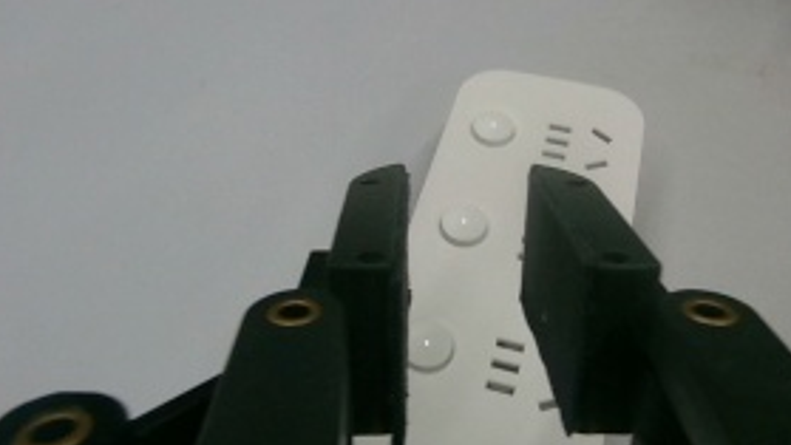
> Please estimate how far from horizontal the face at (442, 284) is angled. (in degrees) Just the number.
1
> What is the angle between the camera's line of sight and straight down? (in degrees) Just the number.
36
